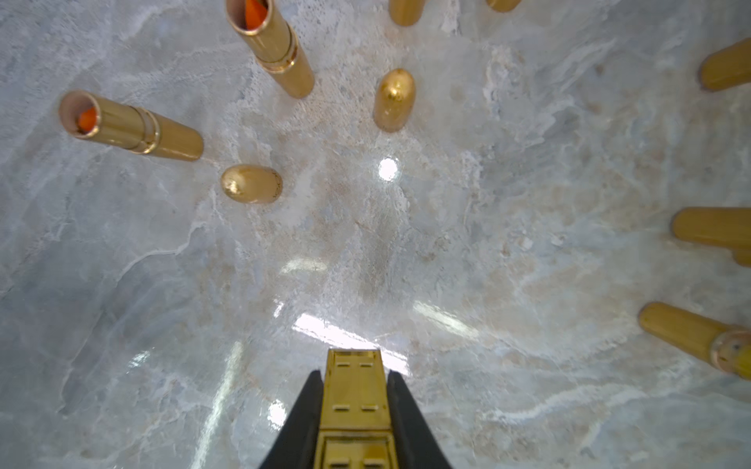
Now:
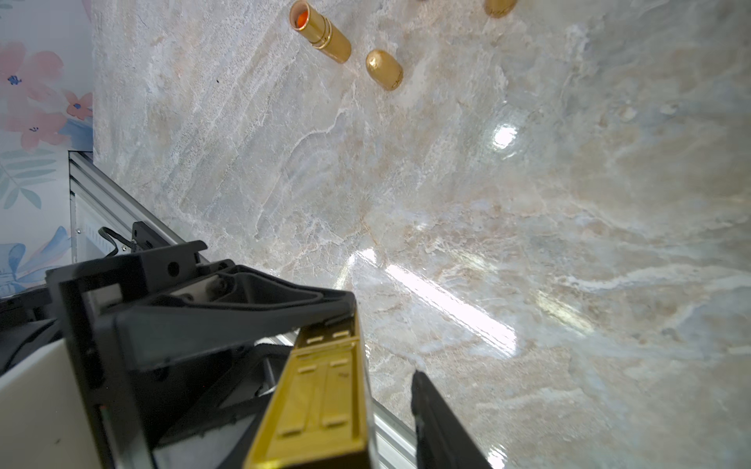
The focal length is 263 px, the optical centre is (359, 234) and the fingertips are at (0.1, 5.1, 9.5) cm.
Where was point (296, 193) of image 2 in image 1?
[132, 340]
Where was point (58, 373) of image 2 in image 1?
out of view
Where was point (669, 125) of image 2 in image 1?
[559, 255]
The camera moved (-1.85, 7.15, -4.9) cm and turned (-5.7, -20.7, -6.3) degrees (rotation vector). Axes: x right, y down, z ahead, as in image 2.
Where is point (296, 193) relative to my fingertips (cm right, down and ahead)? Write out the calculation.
In image 1: (132, 340)
Lens distortion: small, but non-square pixels can throw off triangulation
Estimated depth ~ 26.9 cm
Right of the camera ~ -6.4 cm
Down from the camera ~ -3.9 cm
From the fingertips = (right, down, depth) - fingertips = (-6.4, -3.9, 26.9) - (0.1, 5.1, 9.5) = (-6.5, -9.0, 17.4) cm
Between the fingers? no
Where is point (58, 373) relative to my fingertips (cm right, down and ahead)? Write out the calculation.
In image 1: out of view, so can't triangulate
Estimated depth ~ 8.8 cm
Right of the camera ~ -10.1 cm
Down from the camera ~ 4.4 cm
From the fingertips = (right, down, depth) - fingertips = (-10.1, 4.4, 8.8) - (0.1, 5.1, 9.5) = (-10.2, -0.7, -0.7) cm
Between the fingers? no
